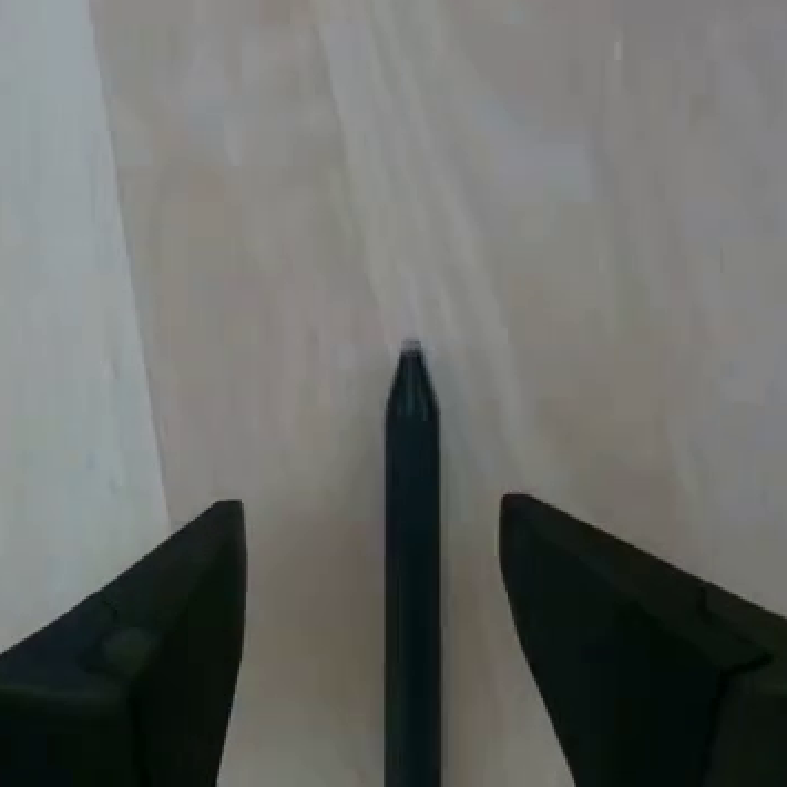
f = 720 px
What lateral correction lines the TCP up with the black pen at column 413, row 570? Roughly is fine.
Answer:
right: 0.01 m
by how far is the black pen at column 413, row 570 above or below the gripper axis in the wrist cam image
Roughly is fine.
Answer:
down: 0.02 m
